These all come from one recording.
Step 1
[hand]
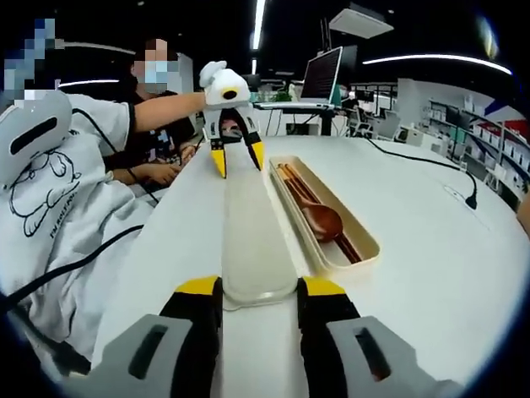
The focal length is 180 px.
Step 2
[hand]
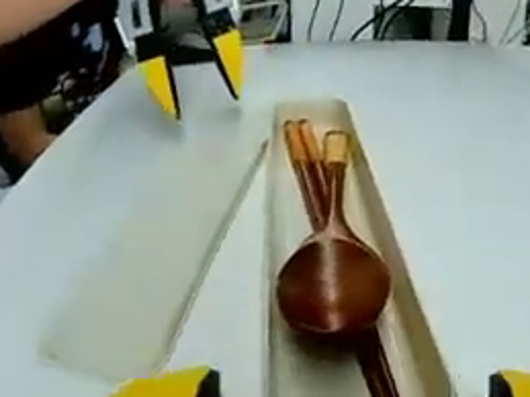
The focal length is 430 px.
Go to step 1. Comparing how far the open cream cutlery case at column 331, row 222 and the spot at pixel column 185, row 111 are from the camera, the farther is the spot at pixel column 185, row 111.
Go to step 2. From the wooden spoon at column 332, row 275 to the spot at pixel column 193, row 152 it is 18 cm.
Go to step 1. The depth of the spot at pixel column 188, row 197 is 24 cm.
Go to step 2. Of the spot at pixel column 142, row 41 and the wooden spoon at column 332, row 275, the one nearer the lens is the wooden spoon at column 332, row 275.
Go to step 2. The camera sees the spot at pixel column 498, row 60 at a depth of 47 cm.
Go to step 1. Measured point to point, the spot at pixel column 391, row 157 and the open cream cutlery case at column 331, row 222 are 43 cm apart.
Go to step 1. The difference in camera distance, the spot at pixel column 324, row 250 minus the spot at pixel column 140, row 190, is -35 cm.
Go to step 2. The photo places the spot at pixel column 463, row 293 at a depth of 16 cm.
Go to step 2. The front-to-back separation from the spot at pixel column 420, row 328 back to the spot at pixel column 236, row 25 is 17 cm.
